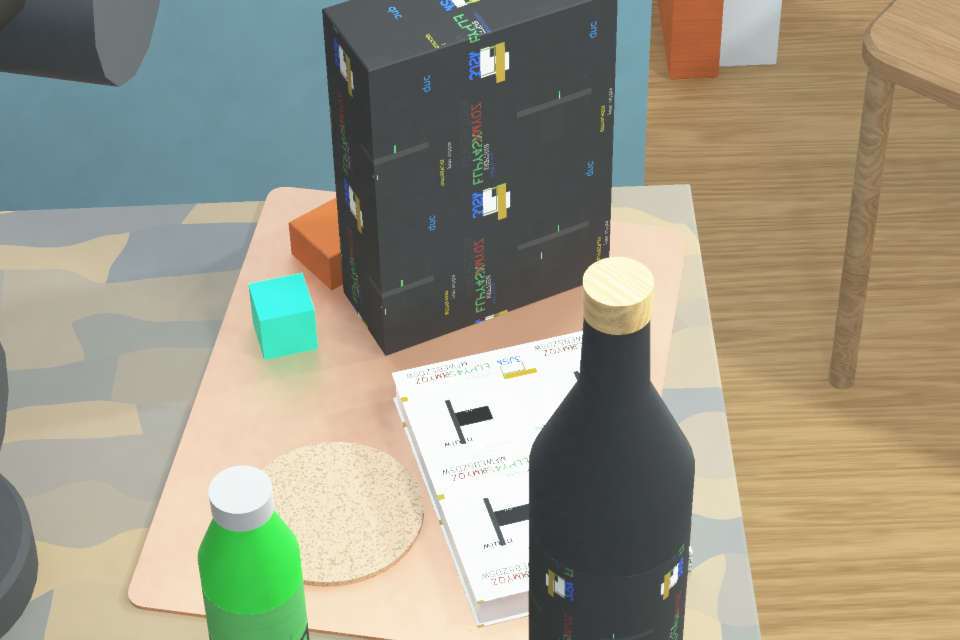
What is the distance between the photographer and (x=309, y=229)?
1447mm

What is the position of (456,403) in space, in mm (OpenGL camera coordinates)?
(-13, -47, -1352)

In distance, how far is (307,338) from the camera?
4.613 ft

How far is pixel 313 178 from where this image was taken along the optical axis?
6.345 feet

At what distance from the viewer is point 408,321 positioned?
1.398m

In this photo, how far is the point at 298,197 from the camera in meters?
1.509

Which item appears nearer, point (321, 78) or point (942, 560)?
point (321, 78)

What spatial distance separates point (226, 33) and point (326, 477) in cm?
58.7

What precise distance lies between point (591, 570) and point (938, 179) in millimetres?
1813

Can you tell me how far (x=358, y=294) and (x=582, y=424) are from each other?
0.381 meters

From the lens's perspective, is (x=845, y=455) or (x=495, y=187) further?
(x=845, y=455)

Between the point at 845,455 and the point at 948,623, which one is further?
the point at 845,455

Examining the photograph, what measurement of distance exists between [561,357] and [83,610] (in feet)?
1.001

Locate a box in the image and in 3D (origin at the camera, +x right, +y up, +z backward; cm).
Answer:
(468,155), at (-0.6, 9.1, -133.2)

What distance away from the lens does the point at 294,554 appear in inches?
45.72

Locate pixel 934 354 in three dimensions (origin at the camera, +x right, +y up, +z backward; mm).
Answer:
(494, -38, -2618)

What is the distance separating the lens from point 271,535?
1145 millimetres

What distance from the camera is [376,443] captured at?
1.361 metres
